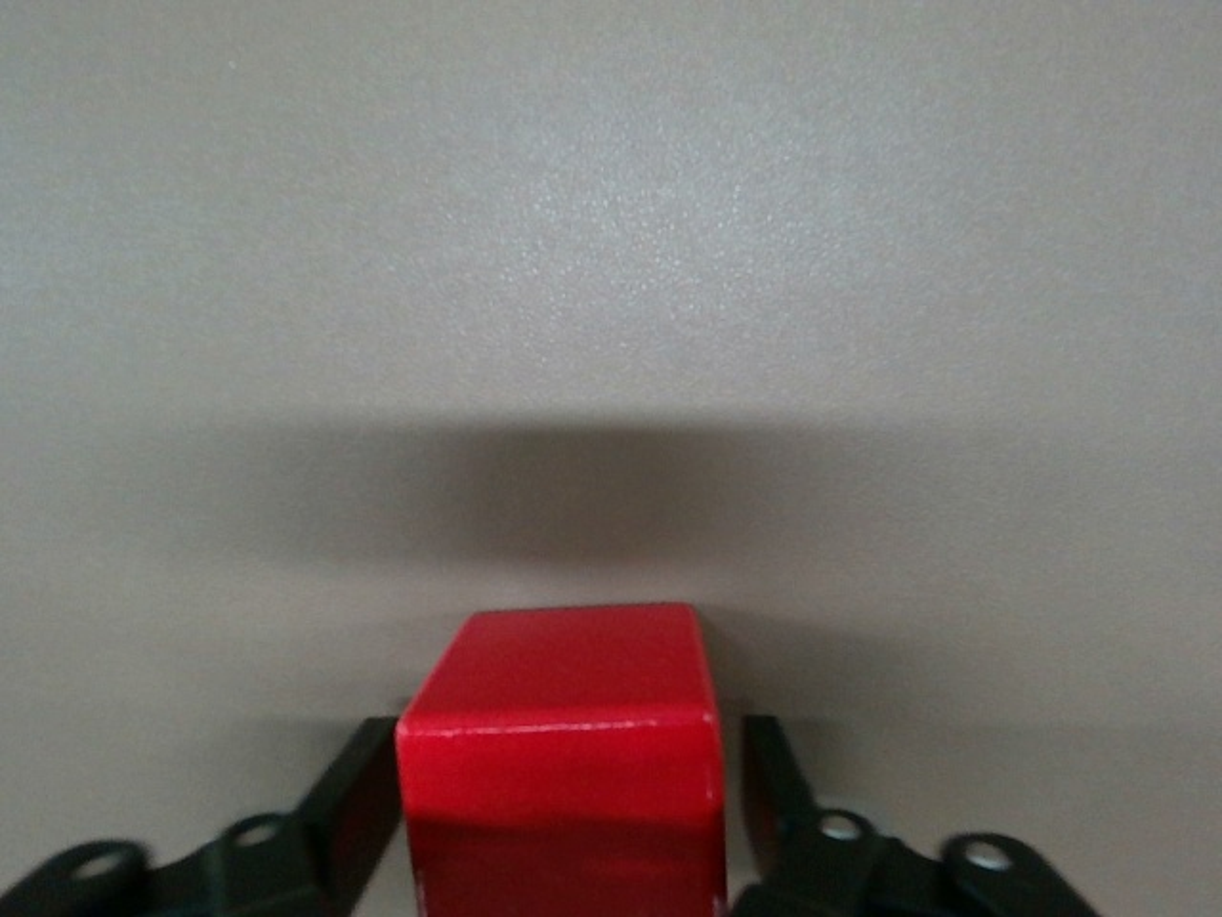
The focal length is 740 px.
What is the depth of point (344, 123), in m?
0.144
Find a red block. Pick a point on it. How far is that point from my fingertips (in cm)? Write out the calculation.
Where the fingertips would meet: pixel (570, 746), depth ~ 16.4 cm
Red block: pixel (562, 736), depth ~ 10.9 cm
Forward = object depth - fingertip depth = 10.9 - 16.4 = -5.5 cm
Right of the fingertips ~ 0.2 cm
Down from the fingertips ~ -2.2 cm
Distance = sqrt(forward**2 + right**2 + down**2) = sqrt((-5.5)**2 + 0.2**2 + (-2.2)**2) = 5.9 cm
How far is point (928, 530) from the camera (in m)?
0.151
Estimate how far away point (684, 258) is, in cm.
14.5
